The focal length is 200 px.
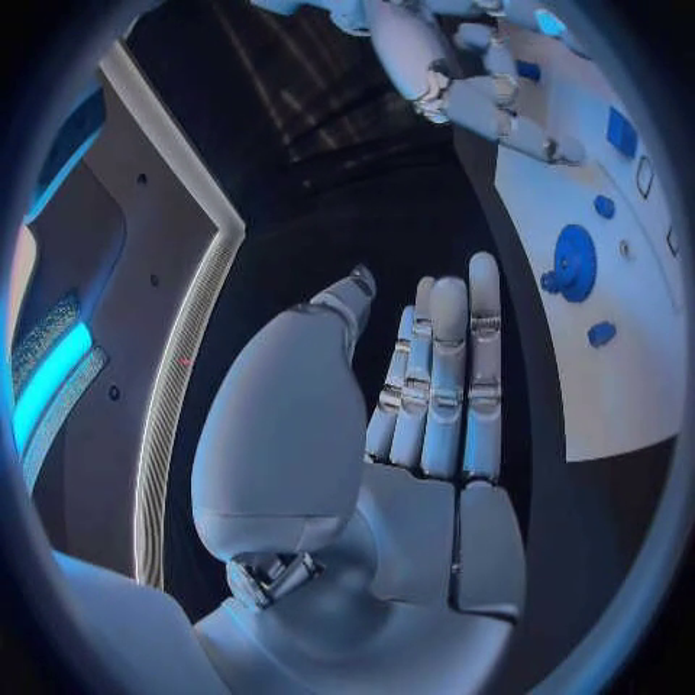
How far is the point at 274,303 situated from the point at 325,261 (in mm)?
332

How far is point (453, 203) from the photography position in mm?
824

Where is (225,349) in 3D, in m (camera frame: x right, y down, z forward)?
(-0.758, 0.010, 1.042)

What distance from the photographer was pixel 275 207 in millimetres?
1472

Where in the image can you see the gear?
[575,261]

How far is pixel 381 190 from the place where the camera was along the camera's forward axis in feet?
3.496

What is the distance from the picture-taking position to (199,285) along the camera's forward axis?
1.193 m

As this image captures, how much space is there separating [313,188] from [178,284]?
1179mm

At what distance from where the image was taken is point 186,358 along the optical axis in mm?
1069

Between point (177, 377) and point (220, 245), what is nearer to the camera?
point (177, 377)

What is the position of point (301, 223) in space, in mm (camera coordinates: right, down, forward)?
(-335, -689, 1231)

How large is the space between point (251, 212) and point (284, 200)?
0.391m

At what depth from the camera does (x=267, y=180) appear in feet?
4.389

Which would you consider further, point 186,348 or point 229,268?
point 229,268

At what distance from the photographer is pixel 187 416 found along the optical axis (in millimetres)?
977

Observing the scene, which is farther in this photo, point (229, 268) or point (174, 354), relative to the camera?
point (229, 268)

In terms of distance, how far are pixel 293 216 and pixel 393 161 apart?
0.795m

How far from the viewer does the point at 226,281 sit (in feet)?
4.448
